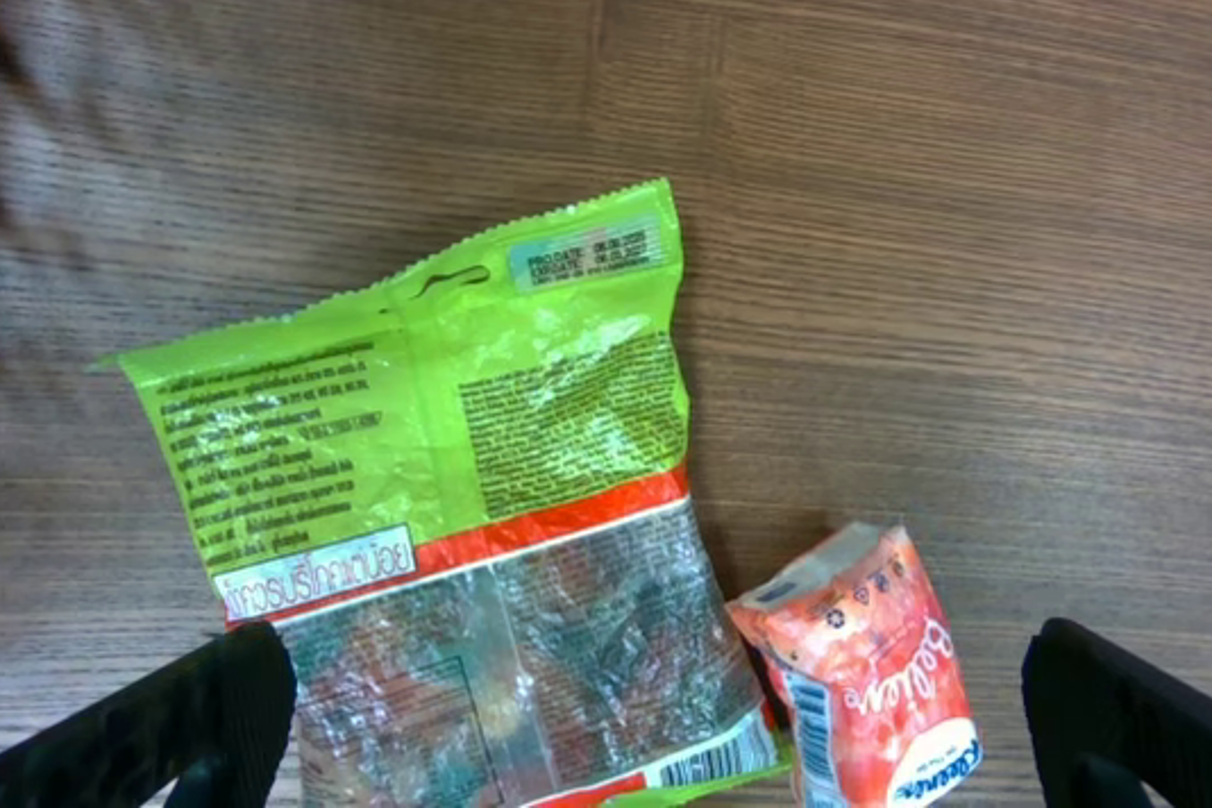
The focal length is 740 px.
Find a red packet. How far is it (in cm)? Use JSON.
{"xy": [845, 623], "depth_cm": 18.5}
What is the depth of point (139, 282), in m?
0.198
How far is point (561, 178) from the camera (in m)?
0.216
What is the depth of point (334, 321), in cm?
18.3
